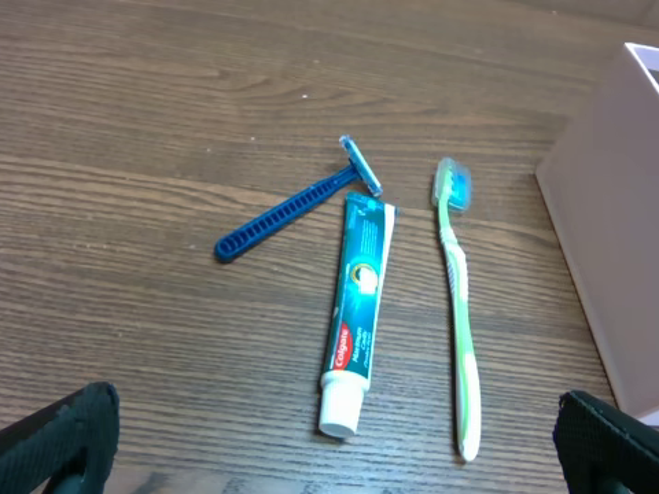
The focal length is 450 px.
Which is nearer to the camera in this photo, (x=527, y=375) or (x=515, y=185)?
(x=527, y=375)

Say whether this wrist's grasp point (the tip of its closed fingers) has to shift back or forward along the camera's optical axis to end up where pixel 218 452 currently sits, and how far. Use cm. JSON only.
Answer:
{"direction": "forward", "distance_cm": 9.2}

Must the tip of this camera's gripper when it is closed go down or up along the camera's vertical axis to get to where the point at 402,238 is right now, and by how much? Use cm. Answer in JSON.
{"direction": "up", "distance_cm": 4.0}

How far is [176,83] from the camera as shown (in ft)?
1.096

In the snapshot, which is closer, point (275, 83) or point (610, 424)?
point (610, 424)

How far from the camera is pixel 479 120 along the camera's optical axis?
36.1cm

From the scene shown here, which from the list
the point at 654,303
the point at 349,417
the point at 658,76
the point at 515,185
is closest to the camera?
the point at 349,417

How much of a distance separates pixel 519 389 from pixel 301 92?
0.848ft

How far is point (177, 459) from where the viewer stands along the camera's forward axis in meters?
0.183

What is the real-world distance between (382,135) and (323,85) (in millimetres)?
70

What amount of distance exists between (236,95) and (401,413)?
25.2cm

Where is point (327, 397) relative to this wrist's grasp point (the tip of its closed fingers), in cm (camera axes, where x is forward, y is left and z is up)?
(9.7, 0.3, -3.1)

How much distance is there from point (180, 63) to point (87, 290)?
0.207 m

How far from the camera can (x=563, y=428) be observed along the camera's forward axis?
92 mm

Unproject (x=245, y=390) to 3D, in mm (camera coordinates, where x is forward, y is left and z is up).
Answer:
(204, 38, -65)

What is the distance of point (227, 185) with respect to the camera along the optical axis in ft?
0.913

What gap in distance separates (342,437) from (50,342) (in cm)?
13.9

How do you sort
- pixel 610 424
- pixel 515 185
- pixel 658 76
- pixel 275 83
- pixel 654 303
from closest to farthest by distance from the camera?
pixel 610 424
pixel 654 303
pixel 658 76
pixel 515 185
pixel 275 83

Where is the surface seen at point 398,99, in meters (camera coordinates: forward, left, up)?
(0.362, -0.057, 0.120)

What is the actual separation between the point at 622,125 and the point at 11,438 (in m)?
0.295

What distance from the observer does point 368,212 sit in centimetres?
26.5

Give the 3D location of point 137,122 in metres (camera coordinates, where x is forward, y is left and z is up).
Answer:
(0.302, 0.128, 0.083)

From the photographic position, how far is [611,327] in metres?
0.235

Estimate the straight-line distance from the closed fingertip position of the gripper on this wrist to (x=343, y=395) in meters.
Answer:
0.100

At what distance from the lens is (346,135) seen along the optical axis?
0.324m

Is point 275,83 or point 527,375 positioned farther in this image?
point 275,83

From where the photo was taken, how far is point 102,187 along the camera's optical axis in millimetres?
264
